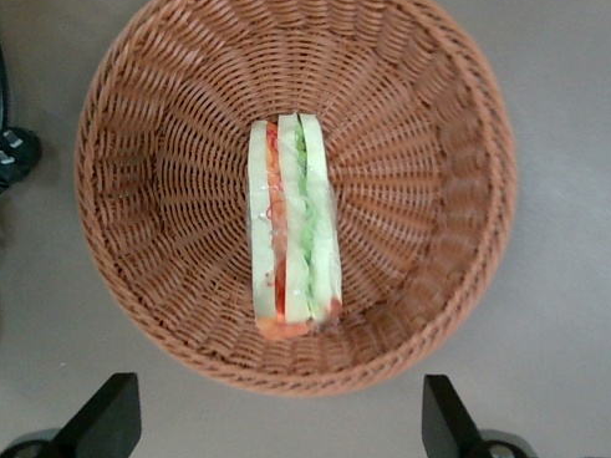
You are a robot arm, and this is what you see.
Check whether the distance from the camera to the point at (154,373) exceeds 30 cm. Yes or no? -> yes
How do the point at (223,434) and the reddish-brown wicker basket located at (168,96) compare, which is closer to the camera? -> Closer: the reddish-brown wicker basket located at (168,96)
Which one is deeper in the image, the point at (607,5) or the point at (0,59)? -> It would be the point at (0,59).
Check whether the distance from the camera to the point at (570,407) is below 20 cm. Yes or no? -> no
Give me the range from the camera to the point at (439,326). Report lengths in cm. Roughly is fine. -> Around 32 cm.
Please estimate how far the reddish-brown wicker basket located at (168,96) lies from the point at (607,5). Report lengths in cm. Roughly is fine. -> That's roughly 31 cm.
